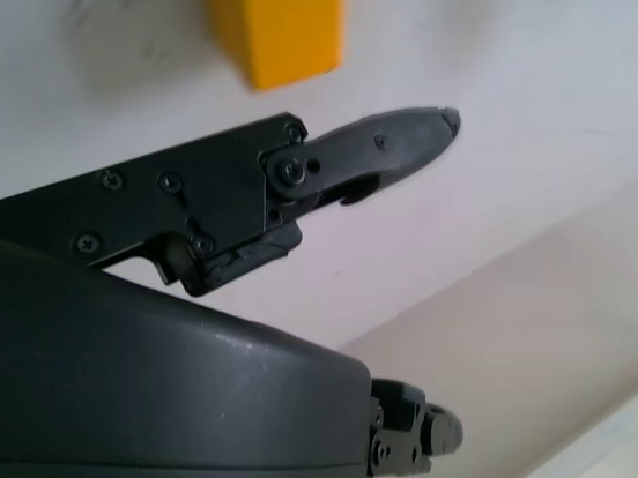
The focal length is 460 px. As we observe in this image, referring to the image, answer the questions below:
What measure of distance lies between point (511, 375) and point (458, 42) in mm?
653

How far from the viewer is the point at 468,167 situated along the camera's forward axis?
43.7 cm

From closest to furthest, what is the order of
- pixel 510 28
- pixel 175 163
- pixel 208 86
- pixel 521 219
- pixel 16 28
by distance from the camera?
pixel 175 163 < pixel 16 28 < pixel 208 86 < pixel 510 28 < pixel 521 219

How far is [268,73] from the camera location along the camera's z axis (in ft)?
0.654

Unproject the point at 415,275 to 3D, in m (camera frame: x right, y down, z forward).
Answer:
(0.122, 0.046, 0.569)

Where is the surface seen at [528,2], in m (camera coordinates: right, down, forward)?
(0.145, -0.164, 0.313)

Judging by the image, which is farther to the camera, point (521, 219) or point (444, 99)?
point (521, 219)

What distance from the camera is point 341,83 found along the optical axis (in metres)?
0.288

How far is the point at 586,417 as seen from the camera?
74.7 centimetres

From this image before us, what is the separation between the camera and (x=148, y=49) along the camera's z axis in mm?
216

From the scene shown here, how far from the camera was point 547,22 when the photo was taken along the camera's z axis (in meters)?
0.337

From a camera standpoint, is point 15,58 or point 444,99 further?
point 444,99

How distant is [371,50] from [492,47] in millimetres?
108

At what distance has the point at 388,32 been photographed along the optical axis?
27.7 cm

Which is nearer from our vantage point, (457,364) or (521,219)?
(521,219)

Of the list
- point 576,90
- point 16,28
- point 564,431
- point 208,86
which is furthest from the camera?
point 564,431

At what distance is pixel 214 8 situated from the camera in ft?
0.683

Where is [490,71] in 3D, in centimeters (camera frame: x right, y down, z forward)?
(13.1, -12.9, 34.6)

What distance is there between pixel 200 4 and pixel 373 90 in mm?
130

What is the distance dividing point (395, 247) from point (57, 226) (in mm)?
437

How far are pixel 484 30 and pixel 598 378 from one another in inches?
28.44

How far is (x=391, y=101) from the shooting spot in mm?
321

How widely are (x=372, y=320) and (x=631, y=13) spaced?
16.71 inches
